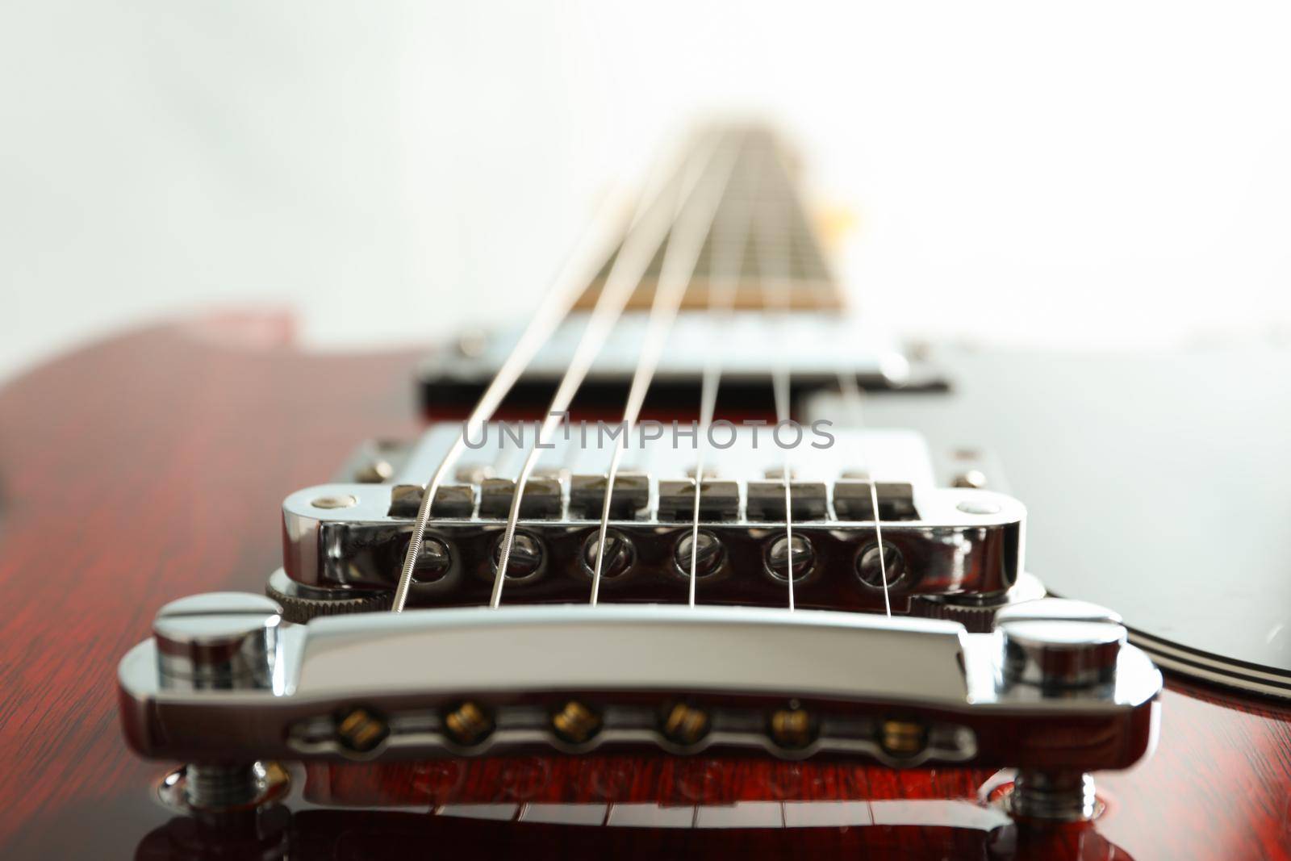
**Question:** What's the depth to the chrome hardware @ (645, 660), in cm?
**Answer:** The camera is 19.1 centimetres from the chrome hardware @ (645, 660).

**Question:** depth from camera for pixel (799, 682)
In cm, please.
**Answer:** Pixel (799, 682) sits about 19.0 centimetres away.

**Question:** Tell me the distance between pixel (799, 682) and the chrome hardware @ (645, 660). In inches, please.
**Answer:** Estimated: 0.6 inches.

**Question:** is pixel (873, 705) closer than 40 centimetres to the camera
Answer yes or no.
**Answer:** yes

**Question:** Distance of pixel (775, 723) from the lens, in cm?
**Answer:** About 19.1 centimetres.

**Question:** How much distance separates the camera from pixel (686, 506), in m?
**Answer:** 0.216 metres from the camera.

